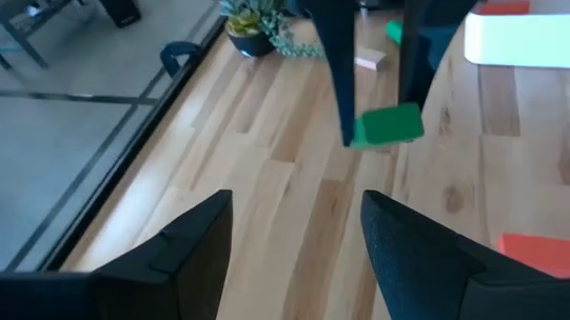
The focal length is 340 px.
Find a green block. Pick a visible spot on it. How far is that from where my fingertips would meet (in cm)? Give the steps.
Where the fingertips would meet: pixel (303, 207), depth ~ 11.0 cm
Green block: pixel (388, 125), depth ~ 14.1 cm
Forward = object depth - fingertip depth = 14.1 - 11.0 = 3.1 cm
Right of the fingertips ~ 3.8 cm
Down from the fingertips ~ -2.8 cm
Distance = sqrt(forward**2 + right**2 + down**2) = sqrt(3.1**2 + 3.8**2 + (-2.8)**2) = 5.6 cm
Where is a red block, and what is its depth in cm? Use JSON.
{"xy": [554, 255], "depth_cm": 30.0}
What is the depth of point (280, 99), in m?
0.567
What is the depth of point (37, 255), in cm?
172.0
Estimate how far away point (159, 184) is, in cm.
51.8
